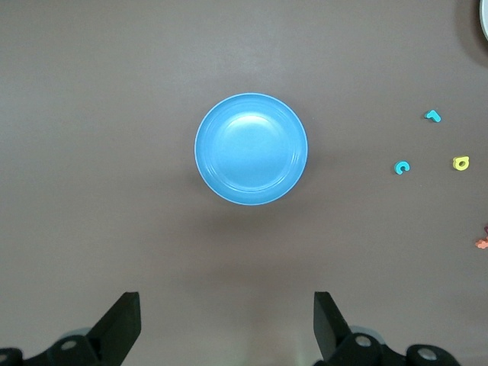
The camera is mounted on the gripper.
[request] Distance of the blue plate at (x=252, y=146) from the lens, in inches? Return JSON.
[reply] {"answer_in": 21.0}
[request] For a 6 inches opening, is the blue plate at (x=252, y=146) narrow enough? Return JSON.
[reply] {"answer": false}
